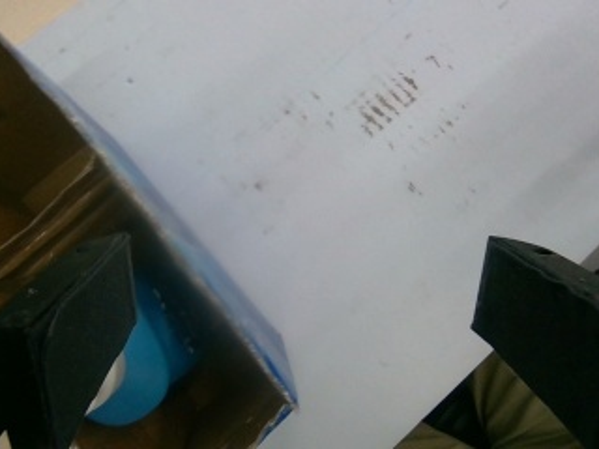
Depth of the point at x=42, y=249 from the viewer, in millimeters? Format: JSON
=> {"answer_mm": 228}
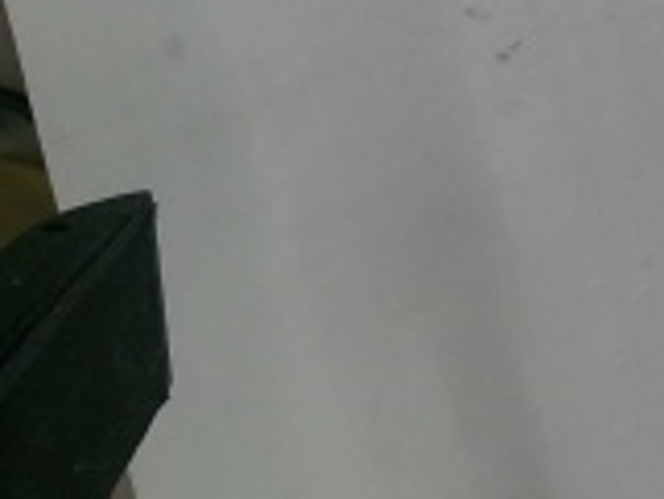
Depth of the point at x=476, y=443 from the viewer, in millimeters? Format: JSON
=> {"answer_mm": 225}
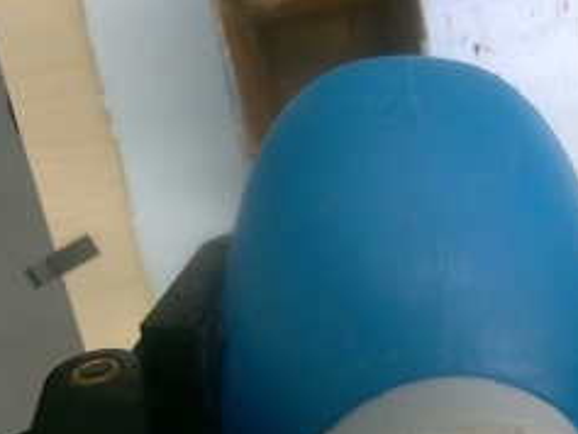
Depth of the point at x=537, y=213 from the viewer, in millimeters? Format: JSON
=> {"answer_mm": 73}
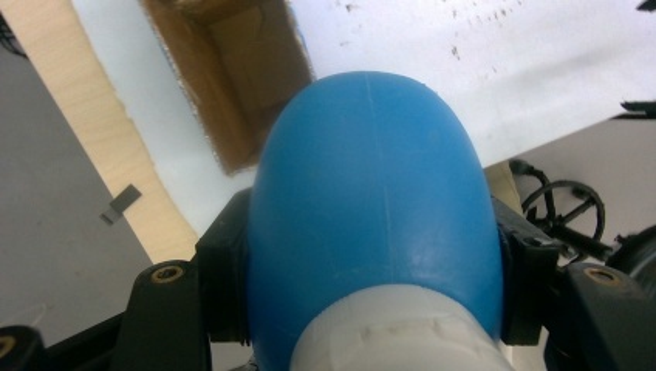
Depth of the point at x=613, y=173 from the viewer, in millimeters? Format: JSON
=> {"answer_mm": 1162}
